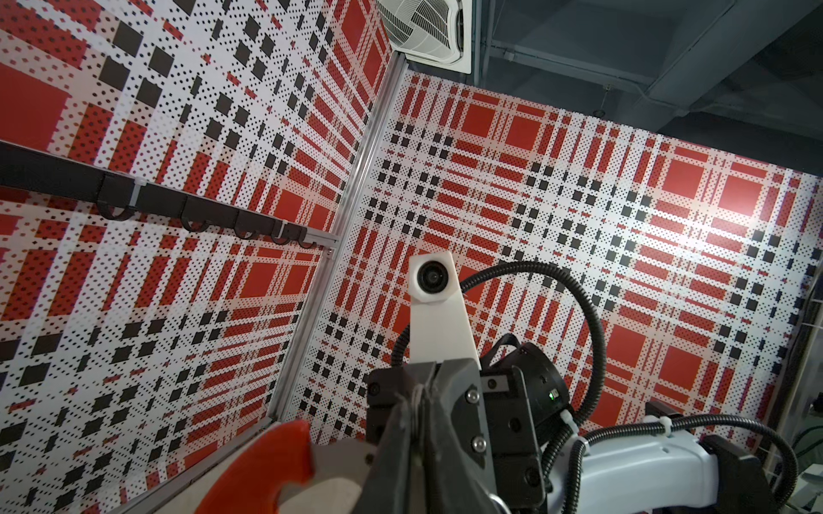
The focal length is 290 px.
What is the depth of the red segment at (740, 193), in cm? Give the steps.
Real size ≈ 6.7 cm
Edges: (735, 211), (745, 180)
Size in the image = √((745 − 735)² + (211 − 180)²) = 33 px
Depth = focal length × real size ÷ size in the image = 290 × 6.7 ÷ 33 = 58.9 cm
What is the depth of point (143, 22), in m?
0.285
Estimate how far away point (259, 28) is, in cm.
39.6
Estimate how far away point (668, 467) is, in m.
0.266
